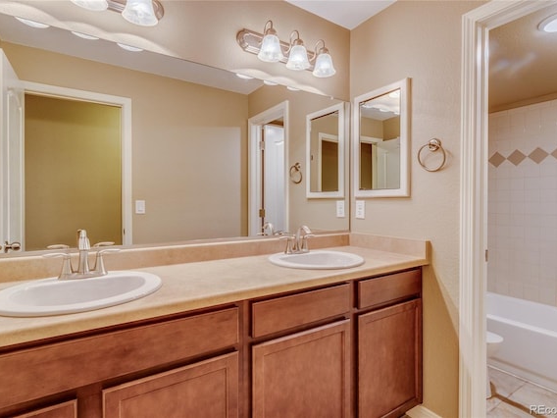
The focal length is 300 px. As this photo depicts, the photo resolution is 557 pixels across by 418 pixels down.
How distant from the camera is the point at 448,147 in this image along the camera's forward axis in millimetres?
1530

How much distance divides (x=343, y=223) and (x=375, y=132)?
645 mm

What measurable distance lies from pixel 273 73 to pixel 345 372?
5.39 ft

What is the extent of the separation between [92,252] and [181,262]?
38 cm

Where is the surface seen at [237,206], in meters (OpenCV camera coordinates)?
(-0.24, -0.01, 1.75)

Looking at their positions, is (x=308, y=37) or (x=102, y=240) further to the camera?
(x=308, y=37)

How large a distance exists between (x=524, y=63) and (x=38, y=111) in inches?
116

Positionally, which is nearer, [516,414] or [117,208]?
[117,208]

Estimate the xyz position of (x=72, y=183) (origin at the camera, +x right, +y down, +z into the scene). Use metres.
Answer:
(-0.91, -0.11, 1.32)

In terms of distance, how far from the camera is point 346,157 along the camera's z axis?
85.0 inches

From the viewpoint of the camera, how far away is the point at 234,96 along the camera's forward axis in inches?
67.7

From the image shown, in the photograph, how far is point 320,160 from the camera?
2.11 metres

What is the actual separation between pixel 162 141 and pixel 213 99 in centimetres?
38

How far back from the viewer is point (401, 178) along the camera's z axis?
1757mm

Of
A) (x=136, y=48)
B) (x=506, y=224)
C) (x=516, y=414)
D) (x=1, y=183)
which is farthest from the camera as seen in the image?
(x=506, y=224)

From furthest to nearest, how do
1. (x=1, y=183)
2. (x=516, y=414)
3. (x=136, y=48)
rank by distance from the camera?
(x=516, y=414) → (x=136, y=48) → (x=1, y=183)

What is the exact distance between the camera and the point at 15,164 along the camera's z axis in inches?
47.9

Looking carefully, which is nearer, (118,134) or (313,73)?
(118,134)

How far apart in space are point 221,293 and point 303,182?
1195 millimetres

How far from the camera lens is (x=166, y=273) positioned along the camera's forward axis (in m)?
1.29

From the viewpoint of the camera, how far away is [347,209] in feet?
6.99

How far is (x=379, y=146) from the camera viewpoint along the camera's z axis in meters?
1.94

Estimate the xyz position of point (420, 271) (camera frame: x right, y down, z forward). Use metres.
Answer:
(0.78, 0.34, 1.65)
